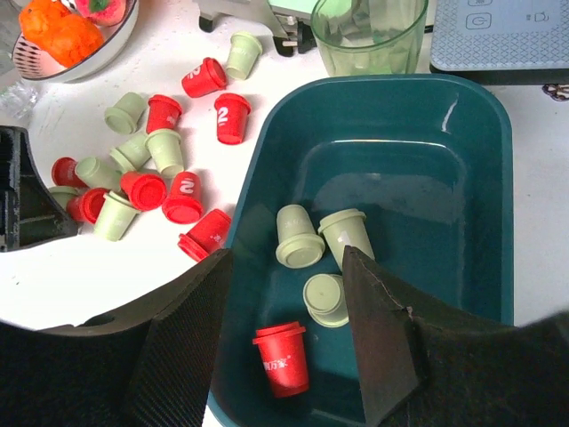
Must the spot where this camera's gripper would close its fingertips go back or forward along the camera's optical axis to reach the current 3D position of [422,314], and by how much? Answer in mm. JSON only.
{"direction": "back", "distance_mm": 72}

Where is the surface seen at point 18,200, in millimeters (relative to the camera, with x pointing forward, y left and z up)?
(277, 216, 12)

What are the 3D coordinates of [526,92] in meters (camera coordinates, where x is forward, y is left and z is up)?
(0.285, -0.198, 0.101)

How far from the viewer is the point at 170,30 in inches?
18.50

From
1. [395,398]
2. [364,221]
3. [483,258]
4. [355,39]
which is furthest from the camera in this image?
[355,39]

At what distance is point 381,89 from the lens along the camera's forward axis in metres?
0.26

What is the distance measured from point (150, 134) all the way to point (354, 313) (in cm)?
29.7

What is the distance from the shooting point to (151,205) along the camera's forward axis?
13.24 inches

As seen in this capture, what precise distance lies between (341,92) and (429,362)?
0.790ft

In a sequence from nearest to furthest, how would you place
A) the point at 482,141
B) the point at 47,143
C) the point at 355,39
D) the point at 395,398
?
the point at 395,398
the point at 482,141
the point at 355,39
the point at 47,143

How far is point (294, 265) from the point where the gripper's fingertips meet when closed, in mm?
119

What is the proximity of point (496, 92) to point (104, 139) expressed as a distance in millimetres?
416

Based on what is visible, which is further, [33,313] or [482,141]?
[33,313]

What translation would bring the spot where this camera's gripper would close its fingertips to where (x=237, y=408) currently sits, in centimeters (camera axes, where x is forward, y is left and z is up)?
(5.2, 2.3, -9.4)

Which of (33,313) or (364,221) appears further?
(33,313)

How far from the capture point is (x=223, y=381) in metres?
0.21

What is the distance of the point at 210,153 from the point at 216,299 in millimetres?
255

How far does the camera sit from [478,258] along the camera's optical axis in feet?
0.73

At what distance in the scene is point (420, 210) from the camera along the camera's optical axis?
0.870ft

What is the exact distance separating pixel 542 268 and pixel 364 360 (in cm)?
19.4

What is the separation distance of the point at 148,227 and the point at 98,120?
0.19 meters

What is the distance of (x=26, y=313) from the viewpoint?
0.34 m

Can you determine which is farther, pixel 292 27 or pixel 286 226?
pixel 292 27

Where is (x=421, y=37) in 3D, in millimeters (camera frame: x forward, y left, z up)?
(251, -98, 129)

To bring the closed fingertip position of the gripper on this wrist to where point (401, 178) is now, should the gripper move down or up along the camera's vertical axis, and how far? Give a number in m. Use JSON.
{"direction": "up", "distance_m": 0.048}

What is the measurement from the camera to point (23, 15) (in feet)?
1.55

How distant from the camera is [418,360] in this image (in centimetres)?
6.1
